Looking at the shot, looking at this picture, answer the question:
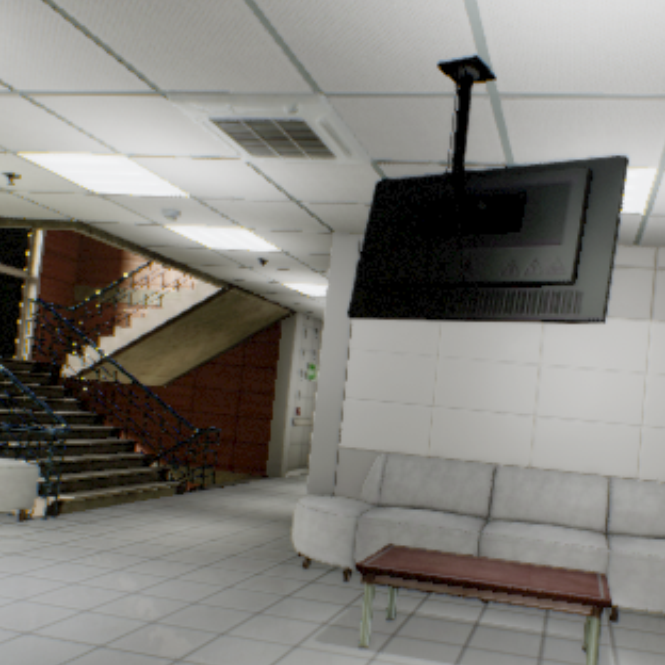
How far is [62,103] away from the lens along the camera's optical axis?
4882mm

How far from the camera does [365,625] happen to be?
13.9 feet

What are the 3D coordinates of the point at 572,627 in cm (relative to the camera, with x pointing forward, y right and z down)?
(483, 184, 227)

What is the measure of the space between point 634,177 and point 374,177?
193cm

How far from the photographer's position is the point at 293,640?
14.2ft

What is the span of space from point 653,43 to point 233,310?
32.7 feet

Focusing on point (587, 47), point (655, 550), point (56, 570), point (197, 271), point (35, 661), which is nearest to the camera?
point (587, 47)

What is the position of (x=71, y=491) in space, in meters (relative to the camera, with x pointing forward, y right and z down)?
(8.77, -3.07, 1.97)

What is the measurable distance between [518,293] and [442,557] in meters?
2.22

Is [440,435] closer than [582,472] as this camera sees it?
No

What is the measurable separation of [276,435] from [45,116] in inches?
363

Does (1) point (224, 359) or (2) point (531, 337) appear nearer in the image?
(2) point (531, 337)

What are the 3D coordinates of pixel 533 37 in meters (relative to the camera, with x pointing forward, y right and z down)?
(3.13, 0.94, -1.34)

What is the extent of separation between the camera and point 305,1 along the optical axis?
10.5ft

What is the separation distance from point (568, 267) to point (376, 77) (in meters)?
1.49

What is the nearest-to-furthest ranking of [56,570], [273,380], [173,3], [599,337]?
[173,3] → [56,570] → [599,337] → [273,380]

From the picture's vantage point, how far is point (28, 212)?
8210mm

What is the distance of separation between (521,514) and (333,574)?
179 cm

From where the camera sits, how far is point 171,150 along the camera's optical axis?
215 inches

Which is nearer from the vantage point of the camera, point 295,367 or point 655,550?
point 655,550

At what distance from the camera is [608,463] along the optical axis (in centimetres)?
598

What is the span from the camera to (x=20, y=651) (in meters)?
4.02

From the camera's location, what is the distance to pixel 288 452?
1392 centimetres
